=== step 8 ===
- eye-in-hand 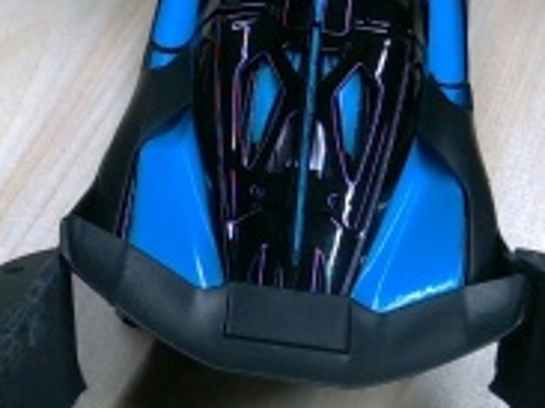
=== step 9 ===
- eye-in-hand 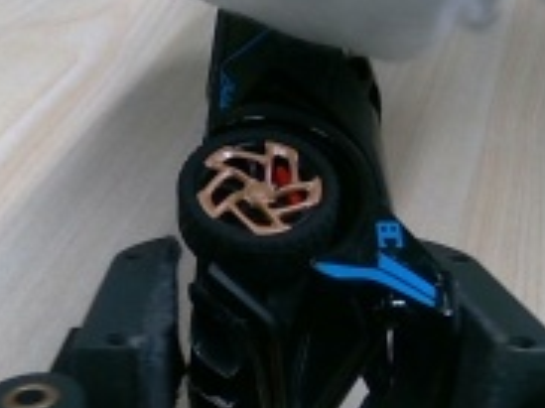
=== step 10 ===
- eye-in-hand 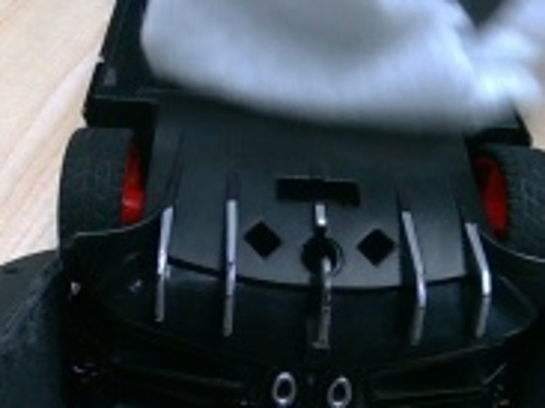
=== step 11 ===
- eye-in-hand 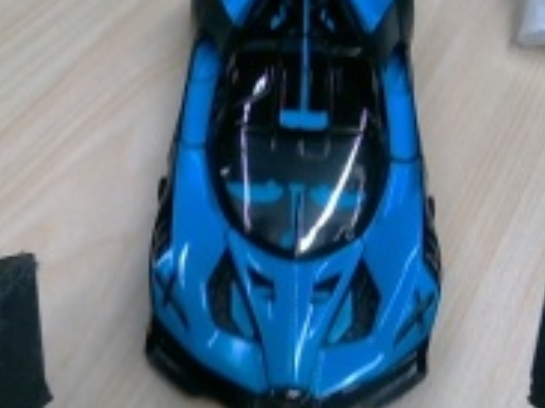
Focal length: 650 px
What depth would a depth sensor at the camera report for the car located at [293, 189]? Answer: ~15.8cm
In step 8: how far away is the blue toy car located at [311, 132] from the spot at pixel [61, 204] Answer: ~6.8cm
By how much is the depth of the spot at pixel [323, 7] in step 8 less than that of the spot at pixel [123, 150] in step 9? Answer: 8.3cm
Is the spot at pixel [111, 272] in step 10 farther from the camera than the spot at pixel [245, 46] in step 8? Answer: no
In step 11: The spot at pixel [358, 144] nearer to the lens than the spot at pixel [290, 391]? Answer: no
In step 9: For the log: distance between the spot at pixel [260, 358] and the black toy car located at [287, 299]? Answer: ~0.9cm
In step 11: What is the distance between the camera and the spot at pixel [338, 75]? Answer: ~17.4cm
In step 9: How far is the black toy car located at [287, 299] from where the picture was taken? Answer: ~8.4cm
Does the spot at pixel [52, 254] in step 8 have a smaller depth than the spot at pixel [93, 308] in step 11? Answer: yes
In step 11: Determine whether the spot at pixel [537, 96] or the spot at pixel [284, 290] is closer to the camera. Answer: the spot at pixel [284, 290]
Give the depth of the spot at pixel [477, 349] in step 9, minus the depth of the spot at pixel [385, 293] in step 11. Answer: -7.3cm
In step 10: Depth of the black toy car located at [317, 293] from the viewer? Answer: ~7.0cm
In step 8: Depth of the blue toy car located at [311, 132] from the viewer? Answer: ~8.7cm
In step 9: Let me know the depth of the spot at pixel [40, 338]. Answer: ~13.8cm
